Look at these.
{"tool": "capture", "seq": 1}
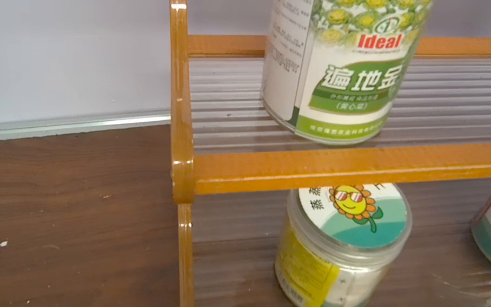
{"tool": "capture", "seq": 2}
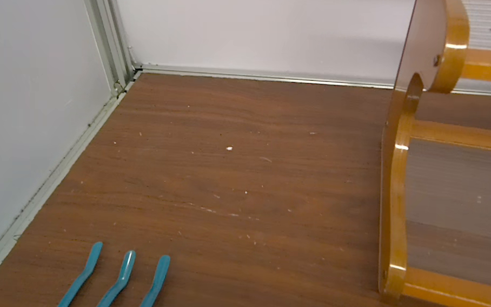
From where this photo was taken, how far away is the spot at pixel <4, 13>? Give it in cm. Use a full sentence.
By my estimate, the spot at pixel <4, 13> is 35.7 centimetres from the camera.
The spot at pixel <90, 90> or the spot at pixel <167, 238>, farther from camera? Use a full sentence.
Of the spot at pixel <90, 90> and the spot at pixel <167, 238>, the one sitting further away is the spot at pixel <90, 90>.
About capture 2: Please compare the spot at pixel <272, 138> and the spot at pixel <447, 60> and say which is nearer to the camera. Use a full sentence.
In the comparison between the spot at pixel <272, 138> and the spot at pixel <447, 60>, the closer to the camera is the spot at pixel <447, 60>.
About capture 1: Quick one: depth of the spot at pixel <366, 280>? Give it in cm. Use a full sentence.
From the lens, the spot at pixel <366, 280> is about 25.3 centimetres away.
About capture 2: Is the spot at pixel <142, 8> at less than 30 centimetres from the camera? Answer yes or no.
no
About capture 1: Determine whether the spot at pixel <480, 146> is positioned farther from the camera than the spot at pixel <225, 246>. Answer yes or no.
no
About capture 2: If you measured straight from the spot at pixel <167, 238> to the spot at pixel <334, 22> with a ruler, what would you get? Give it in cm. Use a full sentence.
A string stretched from the spot at pixel <167, 238> to the spot at pixel <334, 22> would measure 33.1 centimetres.
